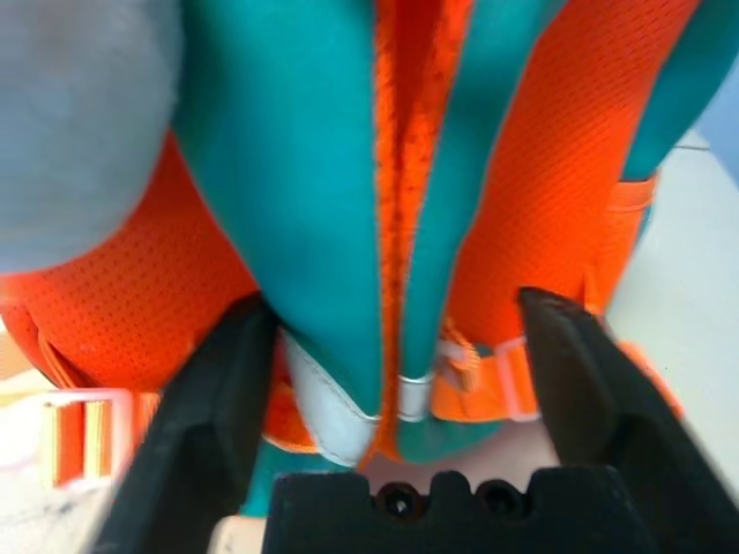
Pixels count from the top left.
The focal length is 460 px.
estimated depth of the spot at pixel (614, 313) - 30.3cm
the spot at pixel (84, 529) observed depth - 19.1cm
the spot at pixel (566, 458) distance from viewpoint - 9.4cm
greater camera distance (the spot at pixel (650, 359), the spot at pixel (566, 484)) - the spot at pixel (650, 359)
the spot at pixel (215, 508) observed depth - 8.1cm
